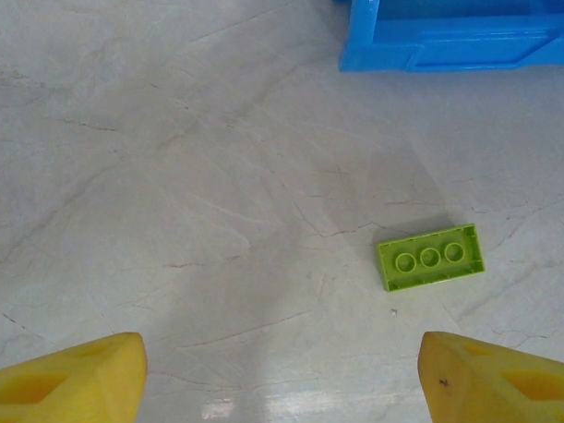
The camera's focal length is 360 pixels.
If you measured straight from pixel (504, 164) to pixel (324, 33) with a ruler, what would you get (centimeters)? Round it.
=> 15
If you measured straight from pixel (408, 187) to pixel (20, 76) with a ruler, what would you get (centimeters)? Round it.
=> 28
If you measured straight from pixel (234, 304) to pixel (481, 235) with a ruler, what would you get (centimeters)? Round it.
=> 17
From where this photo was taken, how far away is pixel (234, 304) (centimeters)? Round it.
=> 24
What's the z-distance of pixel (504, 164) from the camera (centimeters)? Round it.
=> 25
